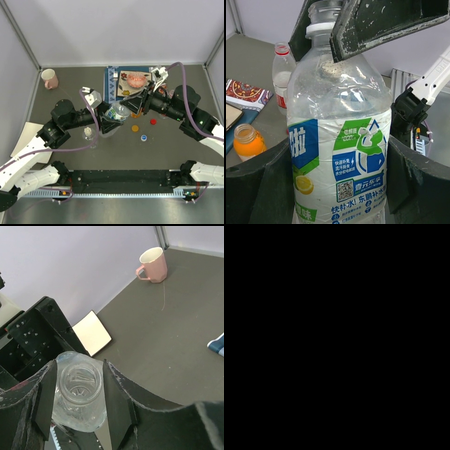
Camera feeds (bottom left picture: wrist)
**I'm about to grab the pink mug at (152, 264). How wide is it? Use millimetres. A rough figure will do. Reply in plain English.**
Around 97 millimeters across.

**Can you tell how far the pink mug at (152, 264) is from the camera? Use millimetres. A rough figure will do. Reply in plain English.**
Somewhere near 644 millimeters.

